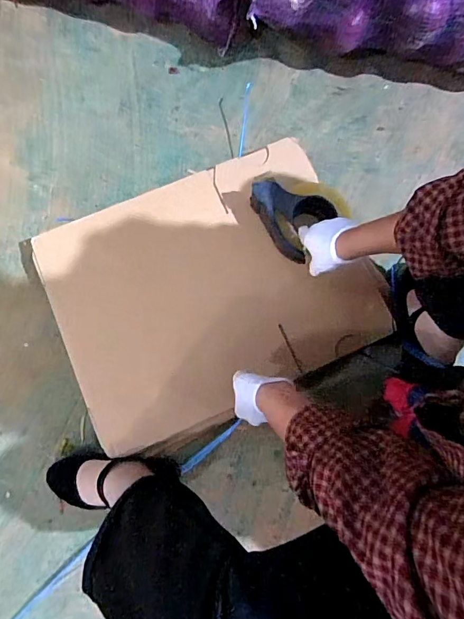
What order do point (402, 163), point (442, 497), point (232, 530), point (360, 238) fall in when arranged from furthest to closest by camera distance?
1. point (402, 163)
2. point (232, 530)
3. point (360, 238)
4. point (442, 497)

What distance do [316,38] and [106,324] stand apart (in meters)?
0.673

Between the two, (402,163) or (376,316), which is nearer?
(376,316)

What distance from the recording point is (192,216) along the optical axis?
704 millimetres

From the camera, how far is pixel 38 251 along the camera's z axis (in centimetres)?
67.2

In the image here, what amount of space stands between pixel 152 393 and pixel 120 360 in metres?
0.080

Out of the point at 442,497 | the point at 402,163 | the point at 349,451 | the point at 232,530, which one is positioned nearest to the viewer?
the point at 442,497

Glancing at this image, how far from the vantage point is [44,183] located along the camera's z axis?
774 mm

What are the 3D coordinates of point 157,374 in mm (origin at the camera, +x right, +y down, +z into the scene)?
(-131, 114, 688)

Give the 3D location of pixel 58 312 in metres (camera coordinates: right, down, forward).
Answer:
(-0.295, 0.005, 0.670)

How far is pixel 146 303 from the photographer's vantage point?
0.709 metres

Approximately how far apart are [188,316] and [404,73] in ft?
2.169

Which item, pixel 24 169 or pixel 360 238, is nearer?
pixel 360 238

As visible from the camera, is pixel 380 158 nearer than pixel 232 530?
No

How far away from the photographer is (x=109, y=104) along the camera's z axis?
0.807 meters

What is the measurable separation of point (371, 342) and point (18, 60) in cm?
90.4

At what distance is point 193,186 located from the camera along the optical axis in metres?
0.712

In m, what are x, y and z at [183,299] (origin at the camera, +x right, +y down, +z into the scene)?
(-0.089, -0.019, 0.720)

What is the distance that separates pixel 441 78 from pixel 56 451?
1.024 metres

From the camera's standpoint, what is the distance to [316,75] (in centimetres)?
81.8

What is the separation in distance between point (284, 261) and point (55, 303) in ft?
1.333

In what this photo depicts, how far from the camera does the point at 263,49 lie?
0.813m

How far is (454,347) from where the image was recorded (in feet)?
1.929
